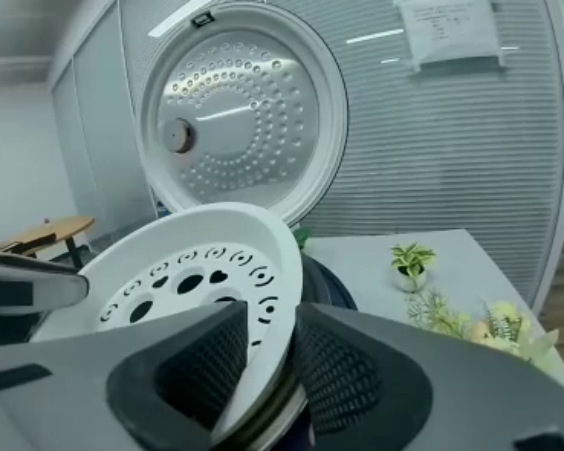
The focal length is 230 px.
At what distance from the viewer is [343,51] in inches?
26.67

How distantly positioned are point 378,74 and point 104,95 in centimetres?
197.3

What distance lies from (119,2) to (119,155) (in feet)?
3.904

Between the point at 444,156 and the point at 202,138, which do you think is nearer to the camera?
the point at 202,138

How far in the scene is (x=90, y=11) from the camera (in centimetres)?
107.3

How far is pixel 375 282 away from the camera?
1.552 feet

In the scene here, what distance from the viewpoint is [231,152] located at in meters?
0.246

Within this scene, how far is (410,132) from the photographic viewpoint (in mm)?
715

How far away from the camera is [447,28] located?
0.495 meters

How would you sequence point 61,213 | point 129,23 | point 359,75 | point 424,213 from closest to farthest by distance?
point 359,75
point 424,213
point 129,23
point 61,213

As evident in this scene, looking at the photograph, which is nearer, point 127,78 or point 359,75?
point 359,75

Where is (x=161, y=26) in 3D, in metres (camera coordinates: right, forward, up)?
(-0.690, 0.919, 1.123)

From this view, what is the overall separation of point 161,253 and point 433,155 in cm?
87.0

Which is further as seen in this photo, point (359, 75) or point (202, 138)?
point (359, 75)

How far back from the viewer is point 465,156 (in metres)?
0.668

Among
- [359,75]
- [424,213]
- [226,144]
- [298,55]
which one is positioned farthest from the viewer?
[424,213]

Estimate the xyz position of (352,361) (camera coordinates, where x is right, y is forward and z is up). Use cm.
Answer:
(2.5, 7.5, -4.8)

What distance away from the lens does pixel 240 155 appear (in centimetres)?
24.3

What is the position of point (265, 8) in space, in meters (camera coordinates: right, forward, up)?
(-0.013, 0.165, 0.210)

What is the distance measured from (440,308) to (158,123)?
44.4 cm

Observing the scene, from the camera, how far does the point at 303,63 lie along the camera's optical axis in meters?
0.186

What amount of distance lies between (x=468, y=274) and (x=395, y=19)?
31.77 inches
